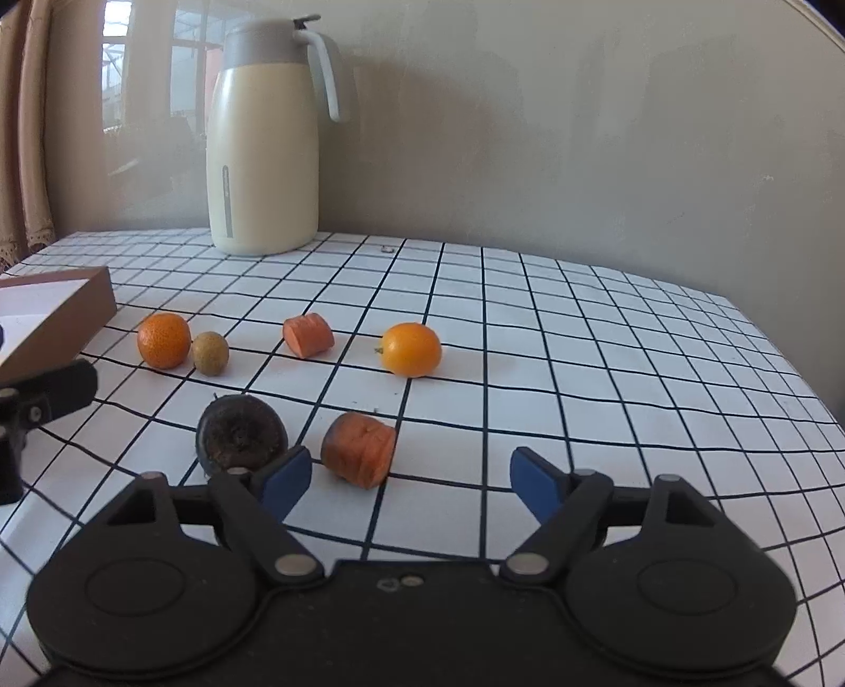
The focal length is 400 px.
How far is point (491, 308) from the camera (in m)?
0.33
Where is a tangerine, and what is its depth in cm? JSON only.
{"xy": [164, 340], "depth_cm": 21.5}
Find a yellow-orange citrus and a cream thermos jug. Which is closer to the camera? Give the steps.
Yellow-orange citrus: pixel (411, 349), depth ≈ 22.6 cm
Cream thermos jug: pixel (263, 143), depth ≈ 33.5 cm
Comparison: 22.6 < 33.5
Closer to the camera: yellow-orange citrus
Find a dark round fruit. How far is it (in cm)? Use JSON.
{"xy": [242, 435], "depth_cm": 15.5}
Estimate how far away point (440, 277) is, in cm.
37.8
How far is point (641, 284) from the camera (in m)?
0.43
